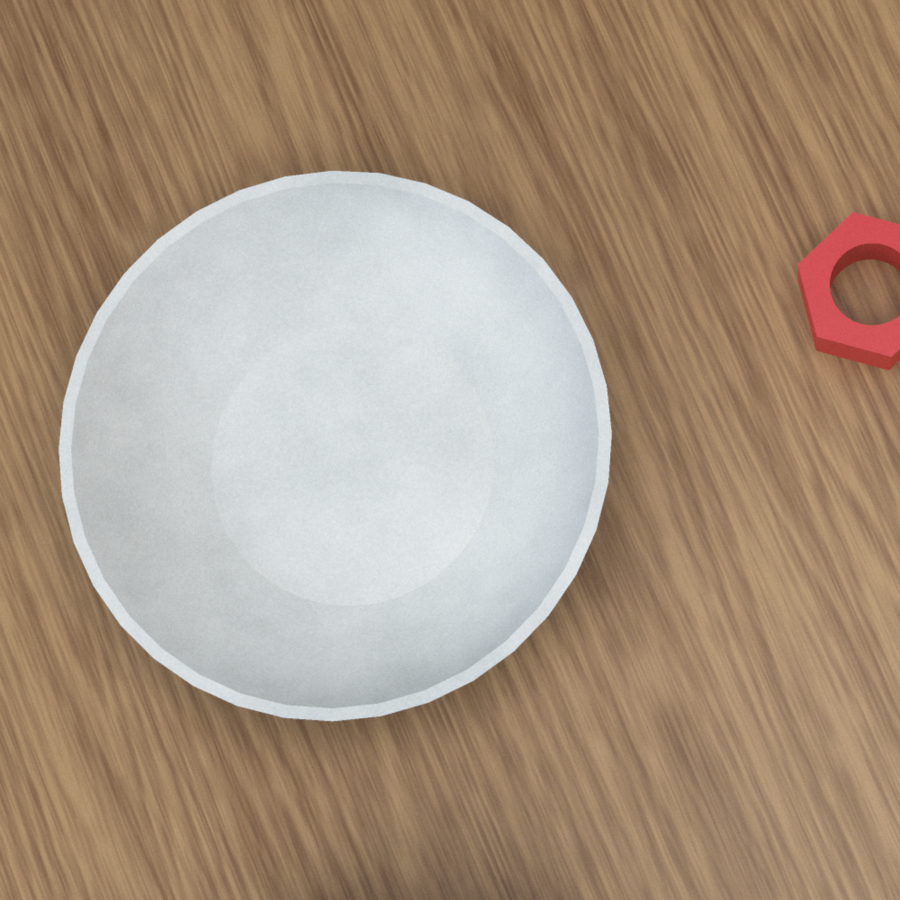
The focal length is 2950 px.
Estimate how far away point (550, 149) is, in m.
0.745
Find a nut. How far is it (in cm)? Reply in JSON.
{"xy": [821, 305], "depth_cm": 71.3}
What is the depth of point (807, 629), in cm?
71.7
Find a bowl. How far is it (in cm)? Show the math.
Pixel: (335, 445)
Opposite edges: (138, 642), (531, 249)
Apparent span = √((531 - 138)² + (642 - 249)²) = 556 px
Real span ≈ 13.2 cm
Depth = focal length × real span / apparent span = 2950 × 13.2 / 556 = 70.0 cm
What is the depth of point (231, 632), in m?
0.716
